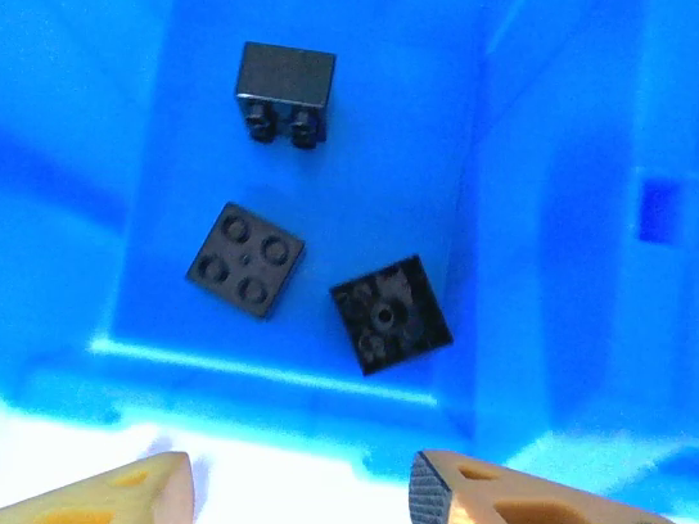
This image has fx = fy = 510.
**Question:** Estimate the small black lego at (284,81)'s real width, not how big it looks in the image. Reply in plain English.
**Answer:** The width of the small black lego at (284,81) is 31mm.

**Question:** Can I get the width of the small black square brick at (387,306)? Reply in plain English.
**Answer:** A gripper closing on the small black square brick at (387,306) needs an opening of about 32mm.

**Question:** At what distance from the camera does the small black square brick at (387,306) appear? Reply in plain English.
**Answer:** Looking through the camera, the small black square brick at (387,306) is about 174mm away.

